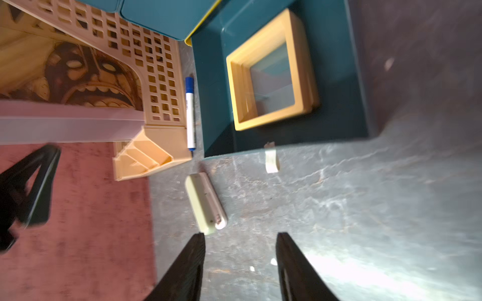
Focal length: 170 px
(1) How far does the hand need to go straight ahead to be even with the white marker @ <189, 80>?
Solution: 0.310 m
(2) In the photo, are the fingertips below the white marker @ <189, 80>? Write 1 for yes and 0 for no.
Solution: 1
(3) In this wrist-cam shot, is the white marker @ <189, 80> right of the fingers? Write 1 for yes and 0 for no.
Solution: 0
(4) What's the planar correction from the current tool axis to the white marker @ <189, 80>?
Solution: left: 0.103 m and up: 0.048 m
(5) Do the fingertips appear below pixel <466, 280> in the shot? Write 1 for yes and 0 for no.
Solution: 0
